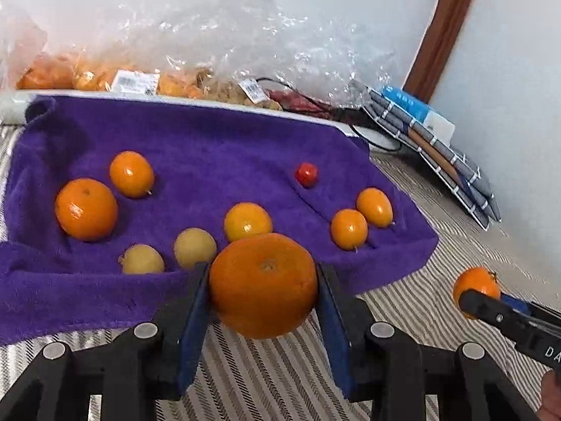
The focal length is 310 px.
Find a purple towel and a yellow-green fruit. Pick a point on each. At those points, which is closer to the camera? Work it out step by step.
Purple towel: pixel (39, 282), depth ≈ 11.4 cm
Yellow-green fruit: pixel (195, 245), depth ≈ 18.2 cm
Compare the depths: 11.4 < 18.2
Closer: purple towel
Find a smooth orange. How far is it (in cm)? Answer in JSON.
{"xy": [263, 287], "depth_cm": 10.0}
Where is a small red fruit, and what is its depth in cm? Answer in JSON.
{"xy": [306, 174], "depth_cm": 30.1}
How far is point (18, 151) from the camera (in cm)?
16.3
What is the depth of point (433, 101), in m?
0.679
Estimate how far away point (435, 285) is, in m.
0.261
